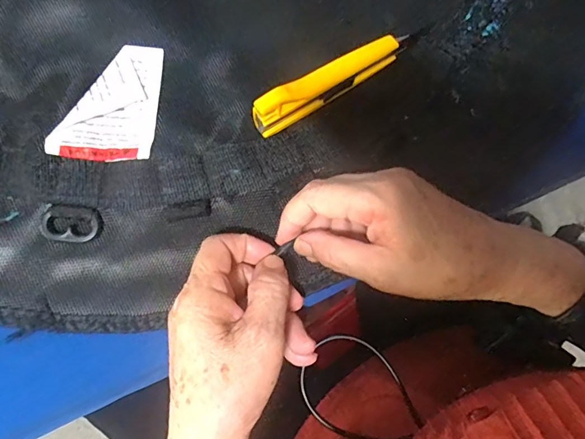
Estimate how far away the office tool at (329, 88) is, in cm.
31.1
